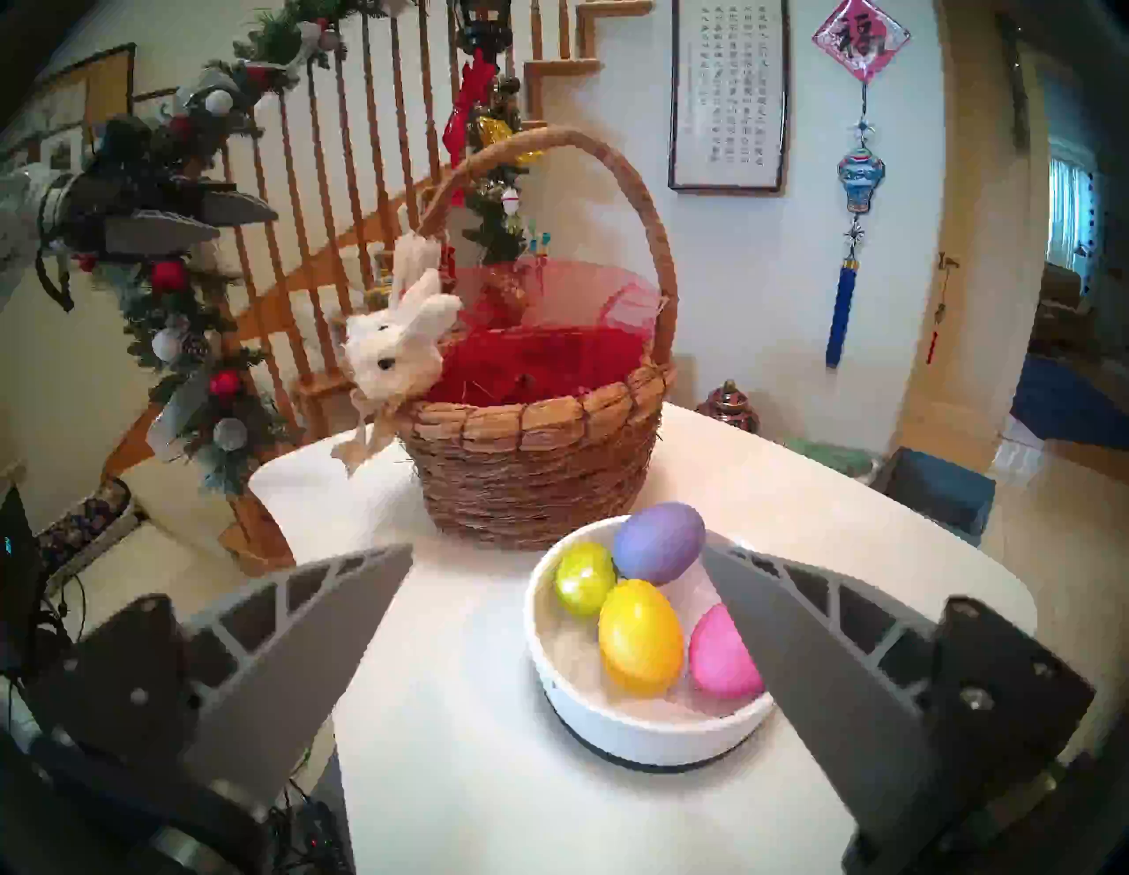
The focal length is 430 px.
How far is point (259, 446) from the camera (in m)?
1.01
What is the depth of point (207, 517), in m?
1.41
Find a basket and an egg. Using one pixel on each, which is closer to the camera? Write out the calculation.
Basket: pixel (511, 475), depth ≈ 27.8 cm
Egg: pixel (660, 539), depth ≈ 22.2 cm
Depths: 22.2 < 27.8
Closer: egg
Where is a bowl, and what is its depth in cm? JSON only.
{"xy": [680, 730], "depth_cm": 15.3}
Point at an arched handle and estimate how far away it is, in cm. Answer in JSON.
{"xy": [547, 138], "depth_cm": 27.8}
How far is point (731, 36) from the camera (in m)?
1.06
